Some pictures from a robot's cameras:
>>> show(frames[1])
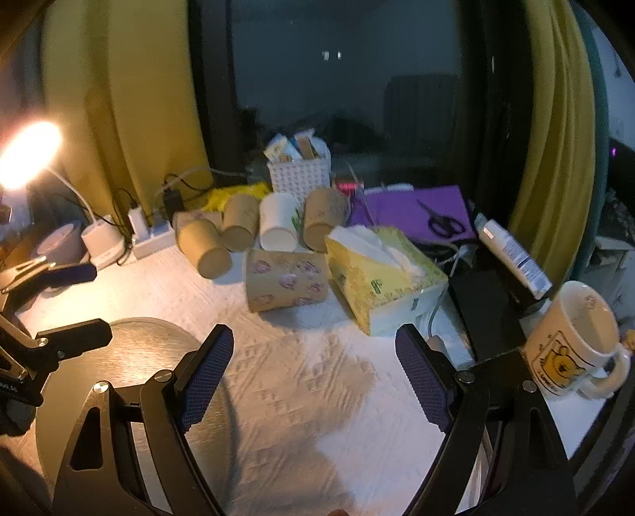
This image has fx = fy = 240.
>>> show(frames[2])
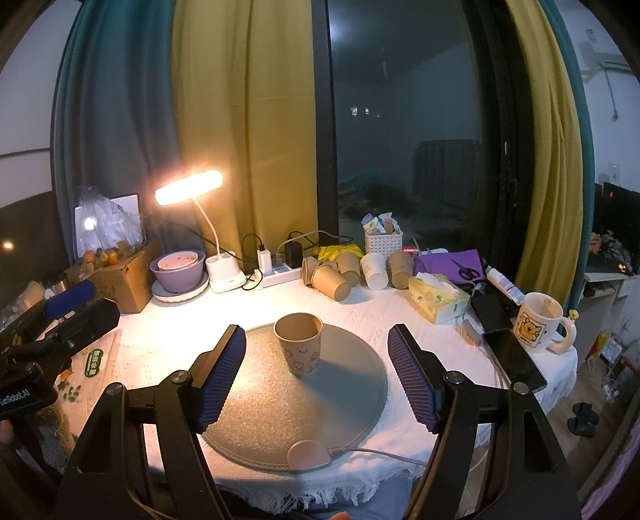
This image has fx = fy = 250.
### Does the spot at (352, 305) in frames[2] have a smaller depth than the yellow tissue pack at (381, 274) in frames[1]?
no

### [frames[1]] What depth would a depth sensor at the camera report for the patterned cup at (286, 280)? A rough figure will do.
around 24 cm

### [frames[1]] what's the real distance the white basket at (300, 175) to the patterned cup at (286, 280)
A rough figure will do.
around 21 cm

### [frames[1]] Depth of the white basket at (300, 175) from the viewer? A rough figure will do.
around 38 cm

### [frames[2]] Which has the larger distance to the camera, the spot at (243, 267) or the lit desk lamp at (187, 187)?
the spot at (243, 267)

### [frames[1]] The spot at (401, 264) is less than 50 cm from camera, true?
yes

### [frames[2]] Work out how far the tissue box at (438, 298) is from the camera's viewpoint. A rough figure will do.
around 45 cm

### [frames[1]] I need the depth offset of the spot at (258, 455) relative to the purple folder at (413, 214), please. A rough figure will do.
around -22 cm

